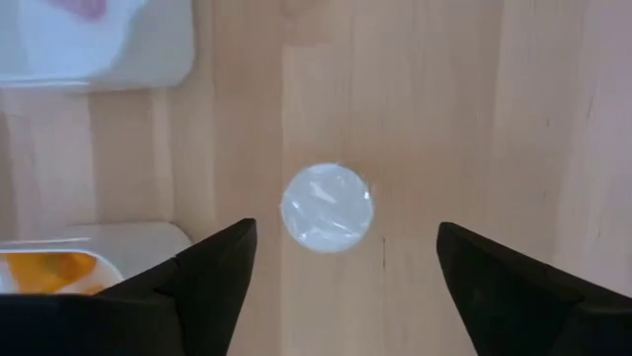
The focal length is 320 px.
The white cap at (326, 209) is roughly 4 cm across.
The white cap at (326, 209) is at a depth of 16 cm.
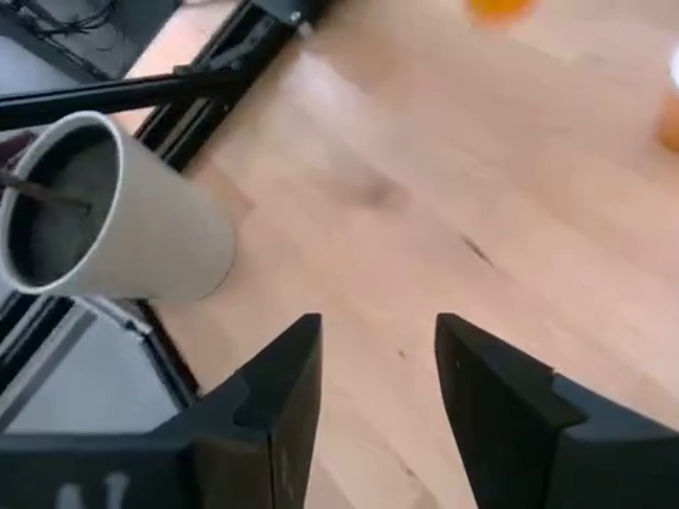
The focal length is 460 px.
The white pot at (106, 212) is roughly 12 cm across.
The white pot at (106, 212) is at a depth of 33 cm.
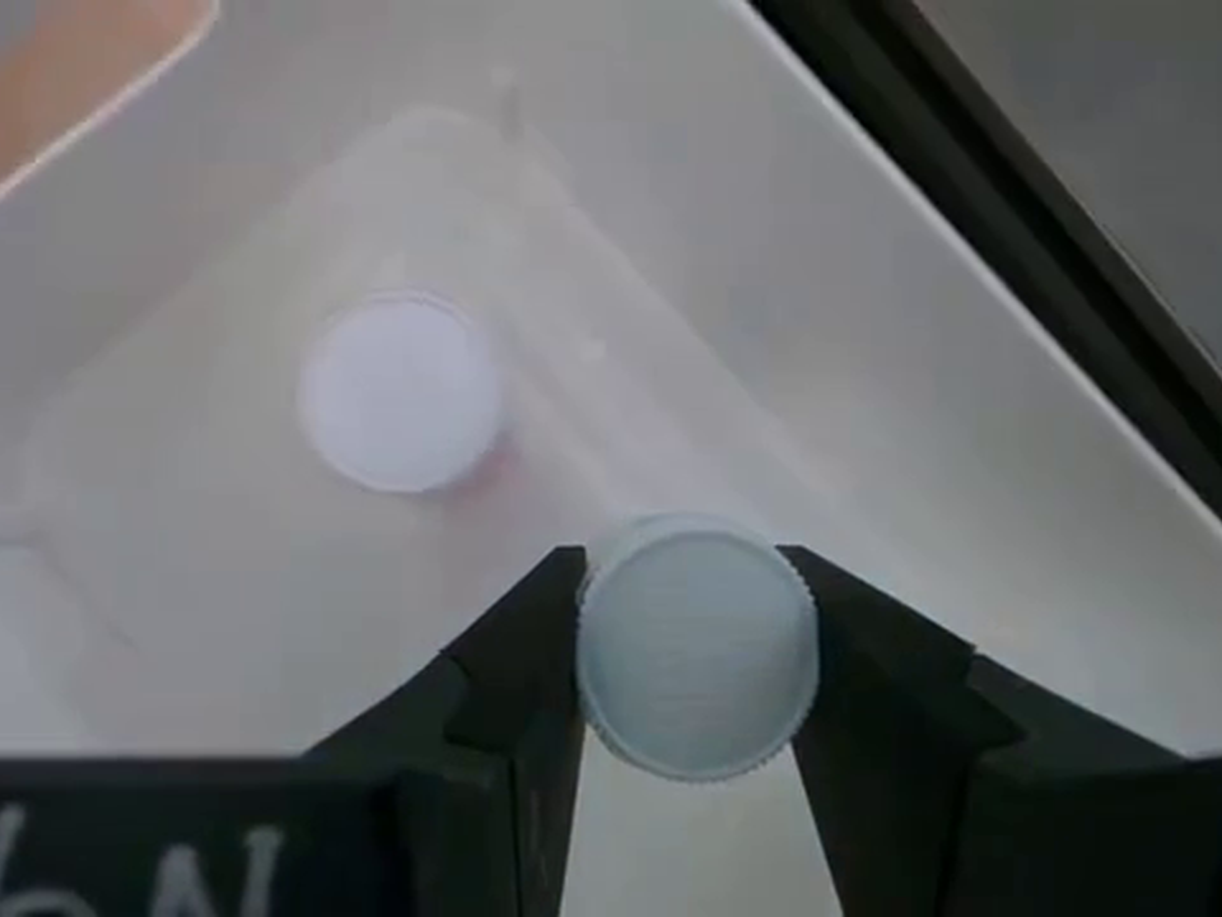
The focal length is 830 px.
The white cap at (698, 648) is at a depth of 8 cm.
